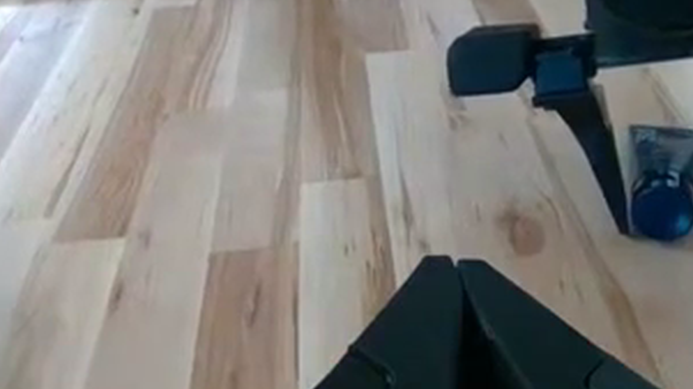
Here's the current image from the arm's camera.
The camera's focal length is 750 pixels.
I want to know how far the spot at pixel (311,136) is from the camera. 44.5cm or so.
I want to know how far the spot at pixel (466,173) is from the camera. 40.2cm or so.
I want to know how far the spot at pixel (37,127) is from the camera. 48.0cm or so.
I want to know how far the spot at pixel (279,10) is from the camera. 59.2cm or so.
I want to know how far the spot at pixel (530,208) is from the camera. 37.4cm or so.
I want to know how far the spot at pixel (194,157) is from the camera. 43.8cm or so.
